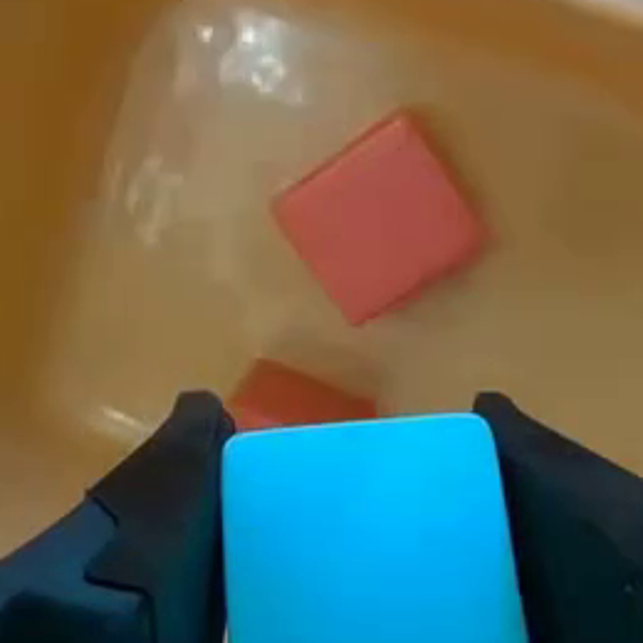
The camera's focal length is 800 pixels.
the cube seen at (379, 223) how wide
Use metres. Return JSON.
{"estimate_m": 0.035}
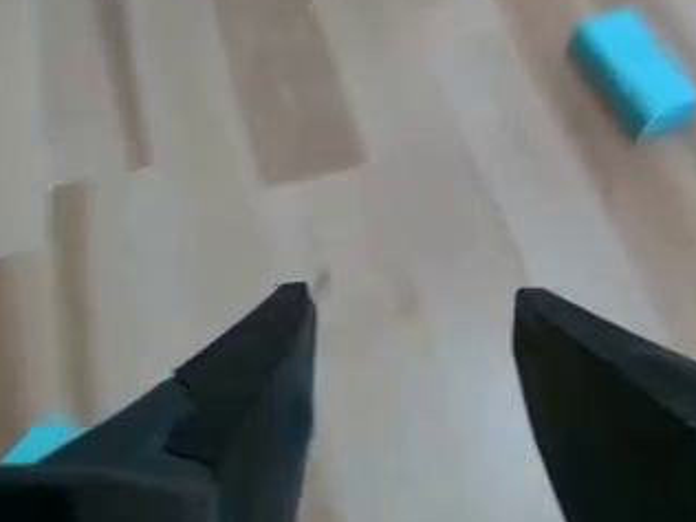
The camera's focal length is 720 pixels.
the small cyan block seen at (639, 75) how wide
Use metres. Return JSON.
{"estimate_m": 0.035}
